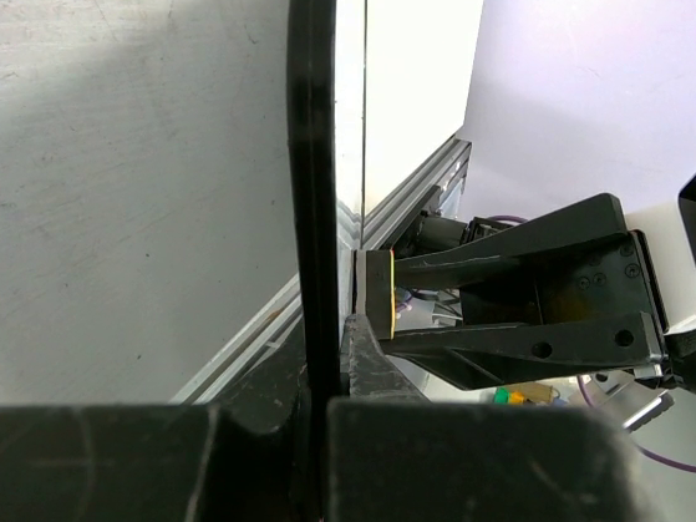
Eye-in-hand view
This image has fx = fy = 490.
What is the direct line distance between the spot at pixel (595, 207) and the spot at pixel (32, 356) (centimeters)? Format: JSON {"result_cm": 23.4}
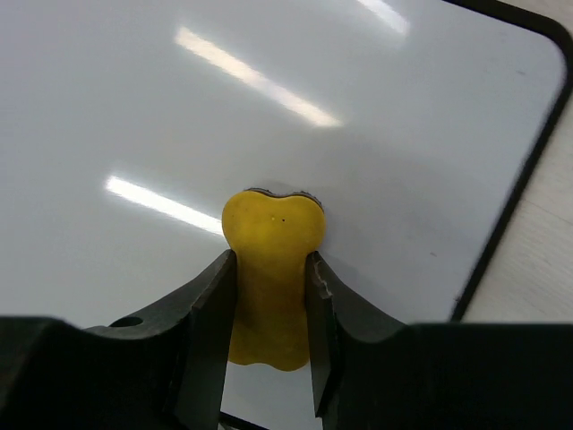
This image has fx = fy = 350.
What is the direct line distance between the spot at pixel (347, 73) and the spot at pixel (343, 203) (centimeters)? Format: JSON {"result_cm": 6.0}
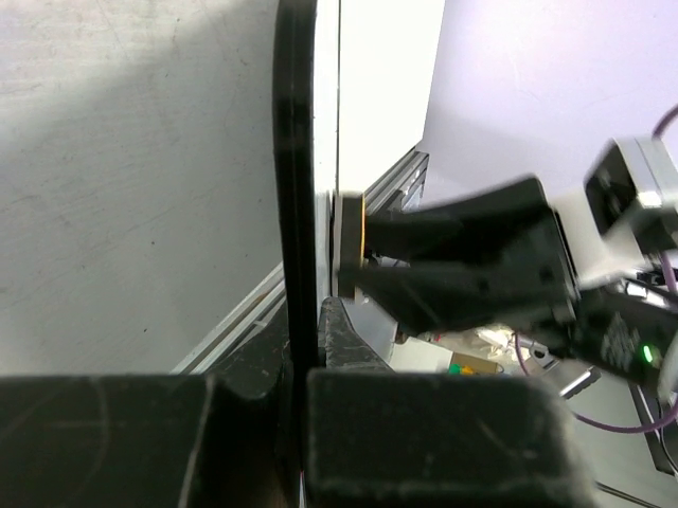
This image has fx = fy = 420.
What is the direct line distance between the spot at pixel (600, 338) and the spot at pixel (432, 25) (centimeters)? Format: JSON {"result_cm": 51.4}
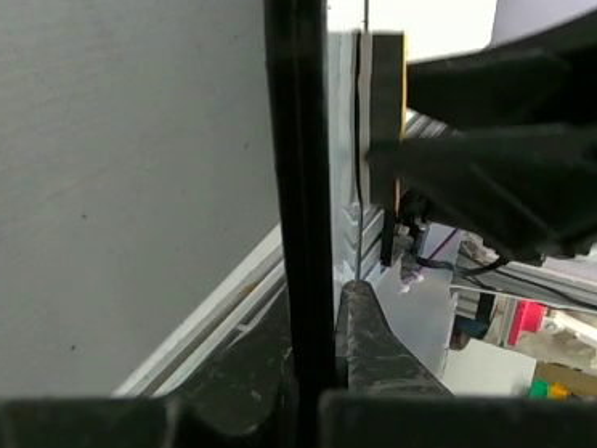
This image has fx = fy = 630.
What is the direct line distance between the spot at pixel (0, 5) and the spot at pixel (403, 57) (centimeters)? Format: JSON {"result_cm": 12.9}
